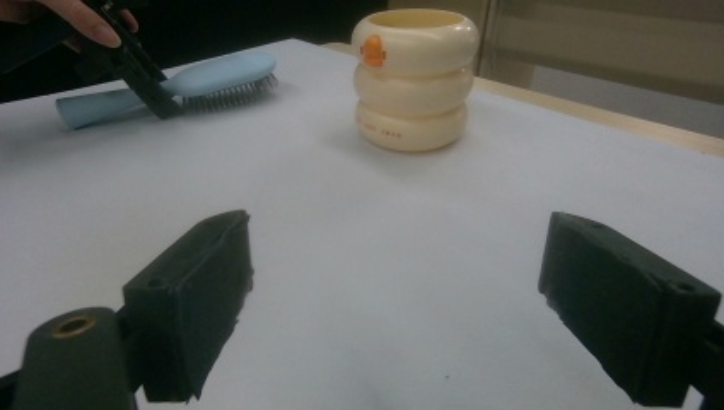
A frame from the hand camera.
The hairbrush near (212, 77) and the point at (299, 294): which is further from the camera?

hairbrush near (212, 77)

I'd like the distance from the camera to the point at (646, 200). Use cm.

26.3

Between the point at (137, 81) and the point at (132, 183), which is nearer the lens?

point at (132, 183)

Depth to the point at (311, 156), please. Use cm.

32.6

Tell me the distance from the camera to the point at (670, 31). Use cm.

125.3

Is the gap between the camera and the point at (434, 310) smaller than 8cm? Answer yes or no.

No.

